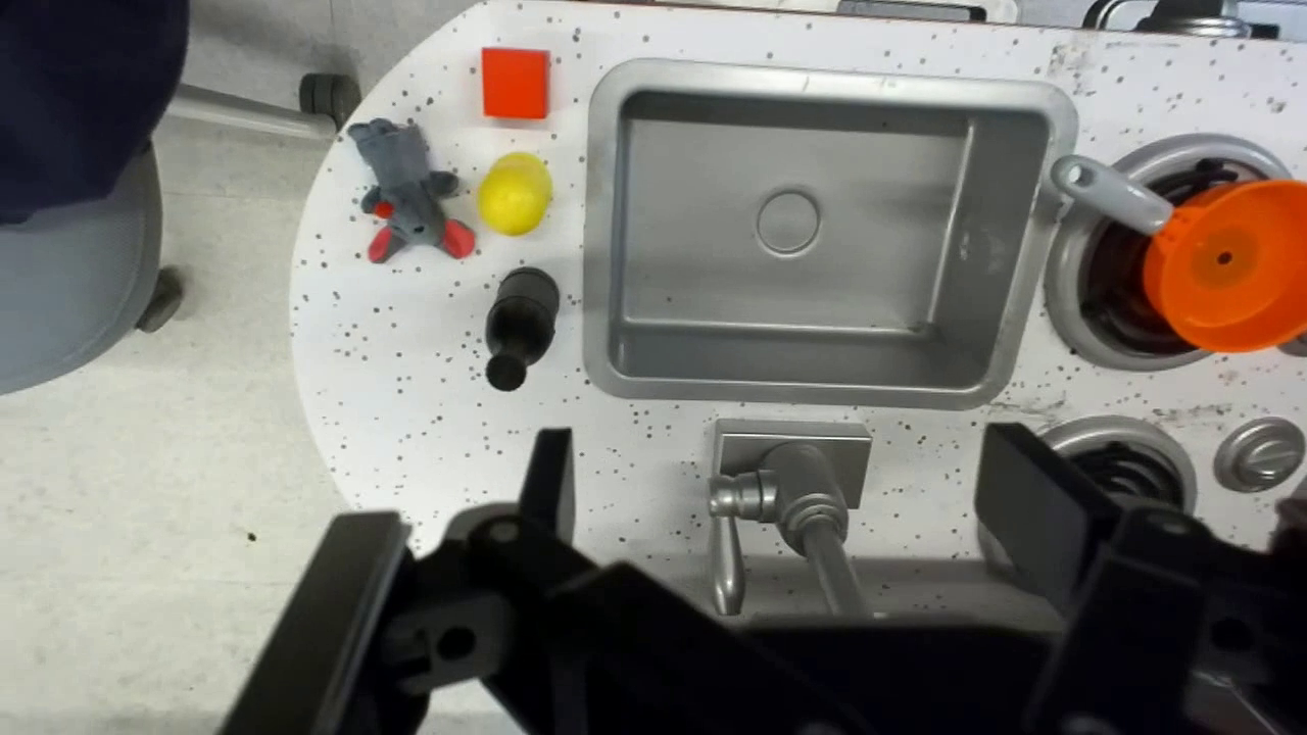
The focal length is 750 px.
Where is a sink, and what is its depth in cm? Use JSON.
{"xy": [601, 234], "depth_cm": 39.5}
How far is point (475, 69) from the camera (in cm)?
36.2
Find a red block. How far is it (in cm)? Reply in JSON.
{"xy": [514, 82], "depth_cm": 33.8}
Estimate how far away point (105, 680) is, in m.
1.176
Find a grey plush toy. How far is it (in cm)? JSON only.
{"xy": [403, 183], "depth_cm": 35.8}
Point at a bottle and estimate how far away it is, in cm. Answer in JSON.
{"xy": [524, 325], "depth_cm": 33.7}
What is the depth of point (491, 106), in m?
0.343
